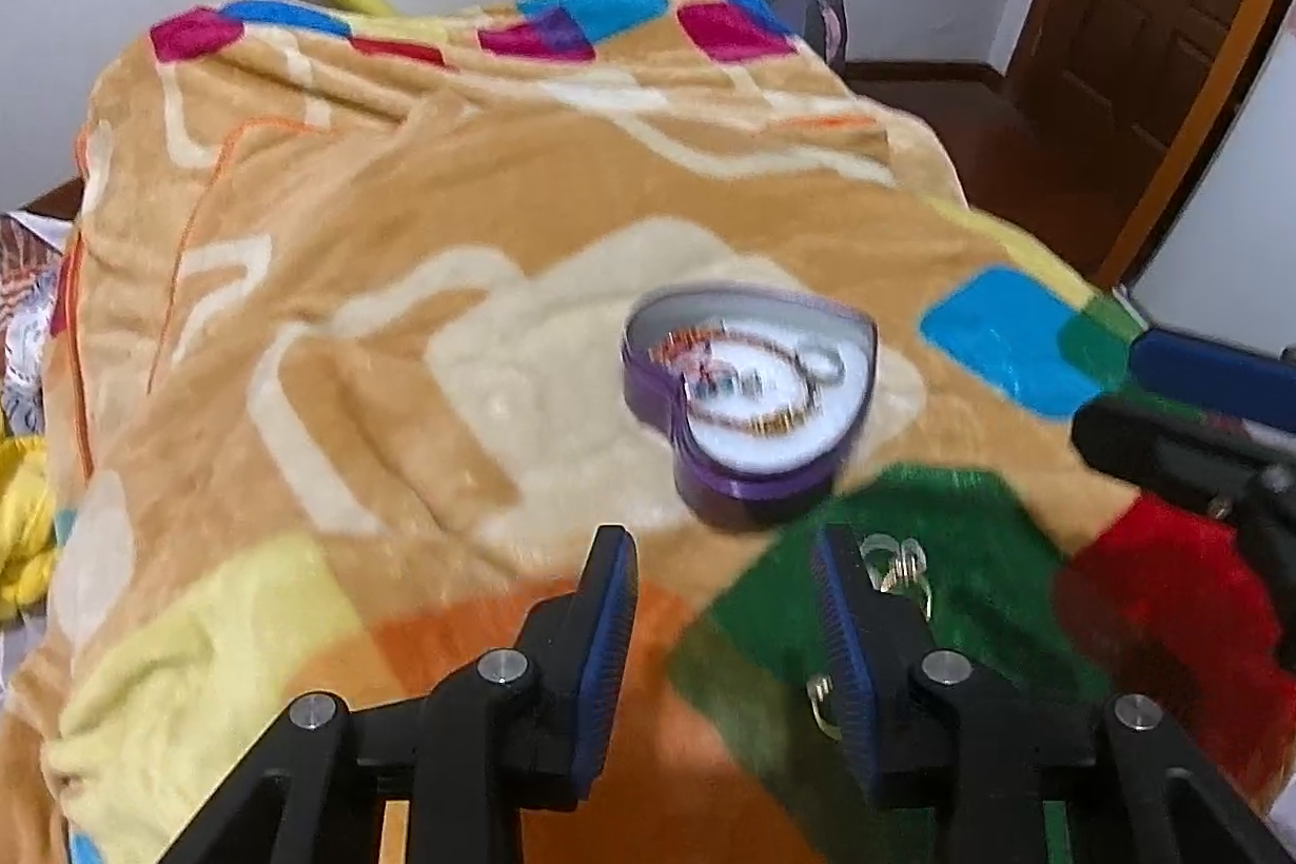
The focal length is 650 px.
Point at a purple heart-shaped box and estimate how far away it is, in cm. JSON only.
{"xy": [734, 475], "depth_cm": 20.7}
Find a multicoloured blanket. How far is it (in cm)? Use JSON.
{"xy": [359, 256], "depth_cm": 27.8}
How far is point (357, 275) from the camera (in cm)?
27.3
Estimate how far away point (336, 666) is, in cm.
14.2
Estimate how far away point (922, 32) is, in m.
1.74
